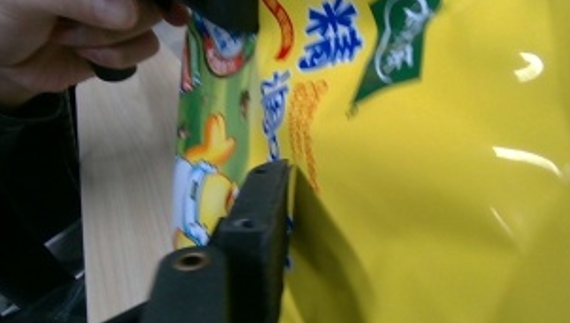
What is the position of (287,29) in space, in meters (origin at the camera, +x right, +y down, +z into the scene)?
(0.001, -0.044, 0.136)

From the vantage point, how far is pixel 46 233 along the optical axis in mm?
1152

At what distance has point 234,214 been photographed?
0.275ft

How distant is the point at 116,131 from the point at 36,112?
4.14 inches

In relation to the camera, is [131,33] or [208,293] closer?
[208,293]

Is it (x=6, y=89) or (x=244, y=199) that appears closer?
(x=244, y=199)

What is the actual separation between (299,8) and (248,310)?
0.094 metres

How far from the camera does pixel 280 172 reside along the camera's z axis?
3.98 inches

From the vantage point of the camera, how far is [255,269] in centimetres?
7.6

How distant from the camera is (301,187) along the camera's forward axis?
0.357 feet

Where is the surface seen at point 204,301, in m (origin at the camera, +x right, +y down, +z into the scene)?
(-0.012, 0.021, 0.062)

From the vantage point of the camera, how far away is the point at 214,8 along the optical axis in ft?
0.475

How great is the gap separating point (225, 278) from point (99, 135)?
36.1 centimetres

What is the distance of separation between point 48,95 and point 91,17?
11.8 centimetres

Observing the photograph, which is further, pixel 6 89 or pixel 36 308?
pixel 36 308

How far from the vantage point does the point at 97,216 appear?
303 mm

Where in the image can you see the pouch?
(487, 170)

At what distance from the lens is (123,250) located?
0.873ft
